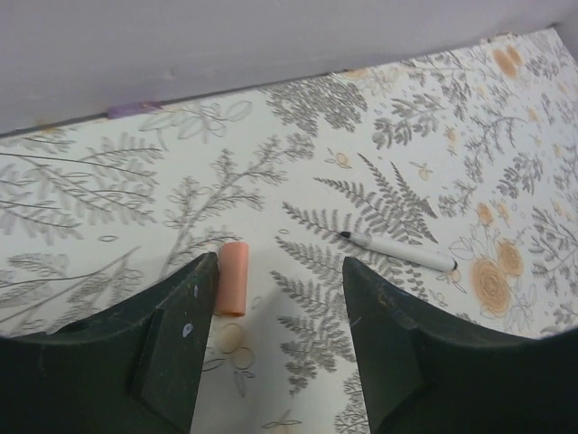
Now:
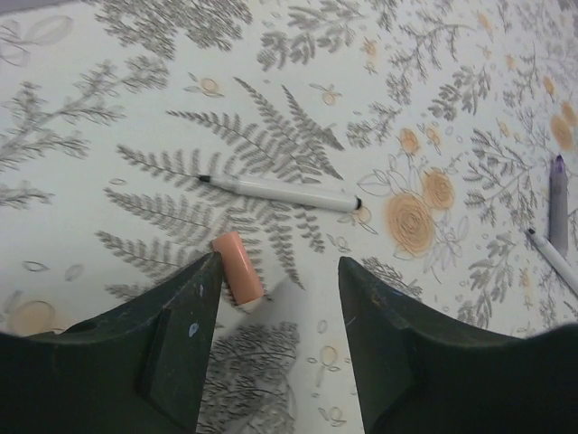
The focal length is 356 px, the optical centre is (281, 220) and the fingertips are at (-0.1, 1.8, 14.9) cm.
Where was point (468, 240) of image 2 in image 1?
[537, 306]
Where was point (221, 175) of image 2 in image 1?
[355, 233]
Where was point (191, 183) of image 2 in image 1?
[332, 237]
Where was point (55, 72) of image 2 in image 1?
[242, 142]
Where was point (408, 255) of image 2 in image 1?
[491, 314]
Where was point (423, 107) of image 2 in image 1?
[492, 185]
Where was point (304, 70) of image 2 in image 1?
[405, 150]
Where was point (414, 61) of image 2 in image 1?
[483, 146]
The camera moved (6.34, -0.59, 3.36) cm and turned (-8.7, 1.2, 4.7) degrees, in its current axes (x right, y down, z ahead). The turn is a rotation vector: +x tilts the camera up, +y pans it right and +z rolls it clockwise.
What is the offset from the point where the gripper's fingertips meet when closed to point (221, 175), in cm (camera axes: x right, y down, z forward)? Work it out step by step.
Match in image 1: (355, 233)
Lens distortion: small
Corrected for the turn = (355, 233) rotated by (8.7, -1.2, -4.7) degrees = (346, 173)
Parallax in x = 346 - 221 = 125 px
Pixels from centre = 346 - 281 = 65 px
Depth = (focal length * move right - pixels from centre * move ahead) / parallax = (356 * 6.34 - 65 * 3.36) / 125 = (2257.04 - 218.4) / 125 = 2038.64 / 125 = 16.3 cm
Right of the camera = (x - centre x) * depth / focal length = (221 - 281) * 16.3 / 356 = -2.7 cm
Down from the camera = (y - centre y) * depth / focal length = (175 - 220) * 16.3 / 356 = -2.1 cm
Offset = (right, down, depth) - fingertips = (-2.7, -2.1, 16.3) - (-0.1, 1.8, 14.9) = (-2.6, -3.9, 1.4) cm
Between the fingers? no
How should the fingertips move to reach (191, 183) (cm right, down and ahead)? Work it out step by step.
Match in image 1: (332, 237)
Lens distortion: small
Corrected for the turn = (332, 237) rotated by (8.7, -1.2, -4.7) degrees = (324, 179)
Parallax in x = 324 - 191 = 133 px
Pixels from centre = 324 - 281 = 43 px
Depth = (focal length * move right - pixels from centre * move ahead) / parallax = (356 * 6.34 - 43 * 3.36) / 133 = (2257.04 - 144.48) / 133 = 2112.56 / 133 = 15.9 cm
Right of the camera = (x - centre x) * depth / focal length = (191 - 281) * 15.9 / 356 = -4.0 cm
Down from the camera = (y - centre y) * depth / focal length = (183 - 220) * 15.9 / 356 = -1.7 cm
Offset = (right, down, depth) - fingertips = (-4.0, -1.7, 15.9) - (-0.1, 1.8, 14.9) = (-3.9, -3.5, 1.0) cm
Between the fingers? no
